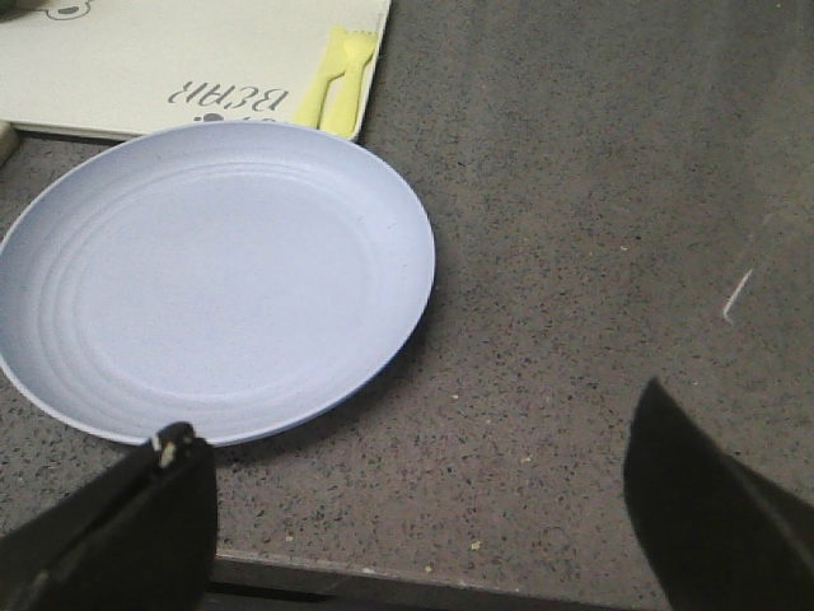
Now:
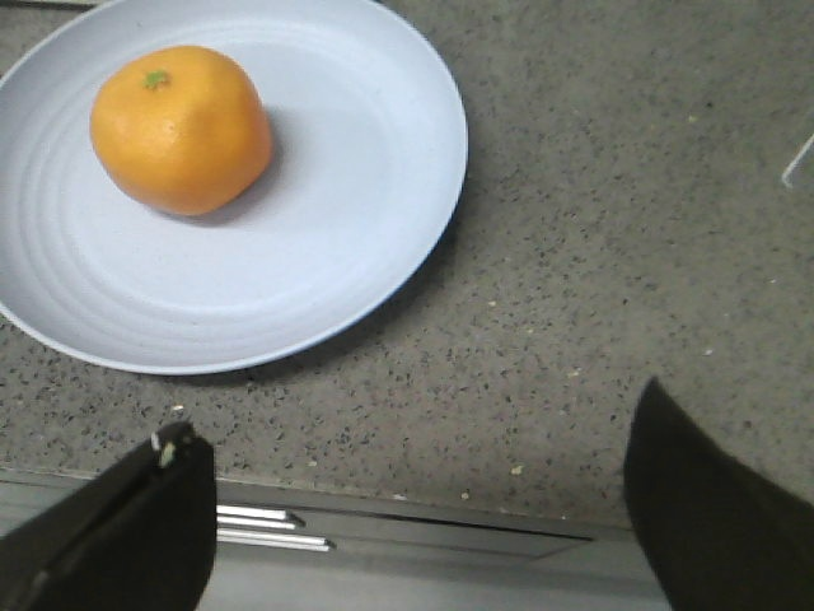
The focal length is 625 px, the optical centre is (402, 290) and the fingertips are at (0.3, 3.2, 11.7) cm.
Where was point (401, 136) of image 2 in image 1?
[378, 254]
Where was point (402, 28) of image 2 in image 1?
[381, 167]
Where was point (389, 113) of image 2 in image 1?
[369, 235]
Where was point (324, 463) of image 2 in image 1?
[300, 539]
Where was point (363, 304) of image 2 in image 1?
[340, 392]
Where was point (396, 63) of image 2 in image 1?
[376, 194]
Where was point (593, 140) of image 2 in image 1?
[541, 263]
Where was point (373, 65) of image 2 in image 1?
[356, 196]
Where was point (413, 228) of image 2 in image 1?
[387, 329]
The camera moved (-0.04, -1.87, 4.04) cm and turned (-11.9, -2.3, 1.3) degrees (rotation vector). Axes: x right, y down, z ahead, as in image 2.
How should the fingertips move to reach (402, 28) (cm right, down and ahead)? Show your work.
Same point in image 1: (381, 167)
Lens distortion: small
With the camera's turn undone = (381, 167) rotated by (11.9, 2.3, -1.3) degrees = (401, 25)
Parallax in y = 25 − 28 = -3 px, too small to triangulate
Estimated depth ≈ 31.3 cm
Right of the camera = (x − centre x) × depth / focal length = (402 − 402) × 31.3 / 625 = 0.0 cm
Down from the camera = (y − centre y) × depth / focal length = (28 − 290) × 31.3 / 625 = -13.1 cm
Offset = (right, down, depth) − fingertips = (0.0, -13.1, 31.3) − (0.3, 3.2, 11.7) = (-0.3, -16.3, 19.6) cm
Between the fingers? no
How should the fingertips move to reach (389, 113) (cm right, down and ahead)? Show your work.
Same point in image 1: (369, 235)
Lens distortion: small
With the camera's turn undone = (369, 235) rotated by (11.9, 2.3, -1.3) degrees = (391, 100)
Parallax in y = 100 − 113 = -13 px
Pixels from centre = 100 − 290 = -190 px
Depth = (focal length × move down − pixels from centre × move ahead) / parallax = (625 × (-1.87) − (-190) × 4.04) / (-13) = (-1168.75 − (-767.6)) / (-13) = -401.15 / (-13) = 30.9 cm
Right of the camera = (x − centre x) × depth / focal length = (389 − 402) × 30.9 / 625 = -0.6 cm
Down from the camera = (y − centre y) × depth / focal length = (113 − 290) × 30.9 / 625 = -8.8 cm
Offset = (right, down, depth) − fingertips = (-0.6, -8.8, 30.9) − (0.3, 3.2, 11.7) = (-0.9, -12.0, 19.2) cm
Between the fingers? no
